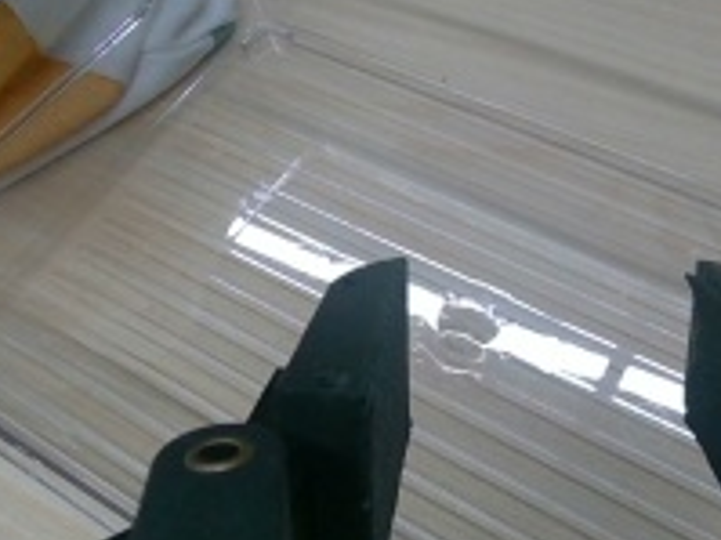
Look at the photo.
the point at <335, 251> or the point at <436, 462> nearer camera: the point at <436, 462>
farther from camera (the point at <135, 476> vs the point at <570, 117>): the point at <570, 117>
distance camera to the point at <639, 436>: 181 mm
the point at <592, 222> camera depth: 216 mm
the point at <480, 172> distance from viewpoint: 233 mm
distance from the point at <639, 436> to the point at <436, 462>: 49 mm
